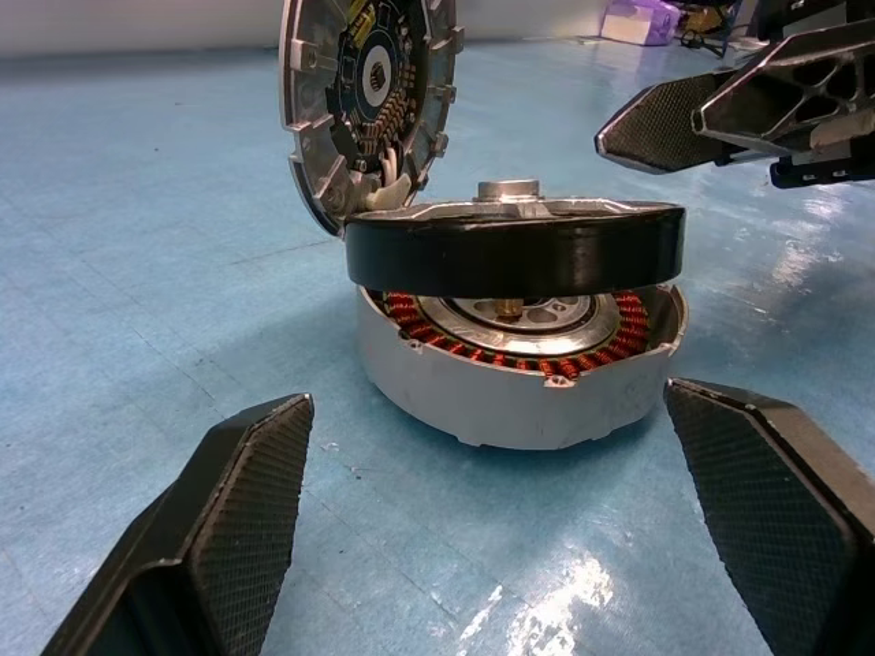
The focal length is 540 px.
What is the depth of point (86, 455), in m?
0.130
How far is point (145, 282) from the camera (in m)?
0.196
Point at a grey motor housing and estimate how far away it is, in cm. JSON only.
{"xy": [520, 402], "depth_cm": 12.2}
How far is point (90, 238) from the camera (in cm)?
21.9
